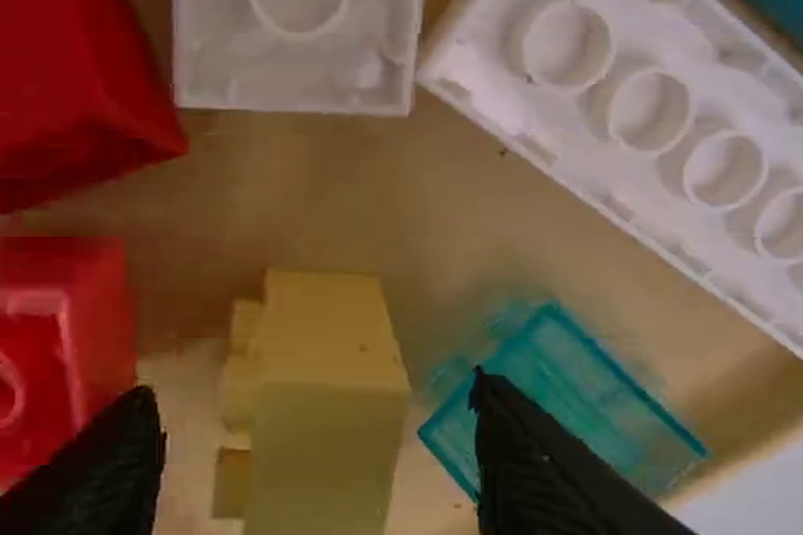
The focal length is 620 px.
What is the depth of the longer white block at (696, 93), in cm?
8.0
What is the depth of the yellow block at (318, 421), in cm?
7.8
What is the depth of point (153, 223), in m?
0.101
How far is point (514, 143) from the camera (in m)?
0.086
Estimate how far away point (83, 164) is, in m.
0.082
